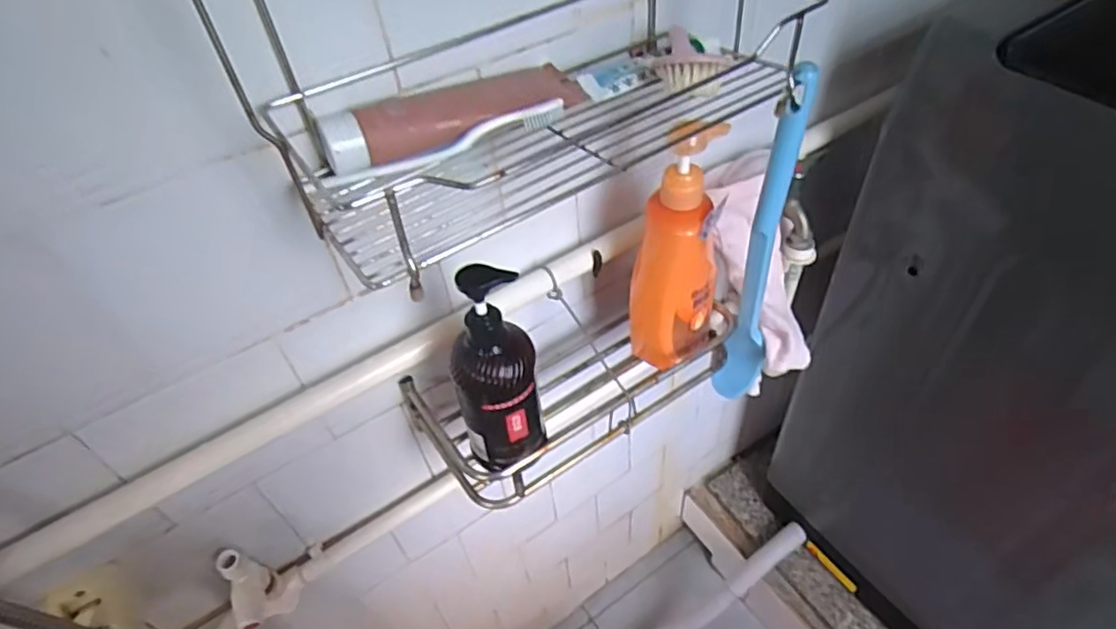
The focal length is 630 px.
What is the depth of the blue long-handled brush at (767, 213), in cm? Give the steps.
Opposite edges: (815, 65), (730, 399)
Real size across the line of sight ≈ 31.6 cm
Apparent size = √((815 - 730)² + (399 - 65)²) = 345 px
Depth = focal length × real size / apparent size = 630 × 31.6 / 345 = 57.7 cm
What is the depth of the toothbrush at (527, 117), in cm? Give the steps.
Opposite edges: (327, 146), (565, 112)
Real size across the line of sight ≈ 16.4 cm
Apparent size = √((565 - 327)² + (146 - 112)²) = 240 px
Depth = focal length × real size / apparent size = 630 × 16.4 / 240 = 43.0 cm
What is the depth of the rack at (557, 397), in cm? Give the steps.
Opposite edges: (476, 505), (723, 332)
Real size across the line of sight ≈ 31.0 cm
Apparent size = √((723 - 476)² + (505 - 332)²) = 302 px
Depth = focal length × real size / apparent size = 630 × 31.0 / 302 = 64.7 cm
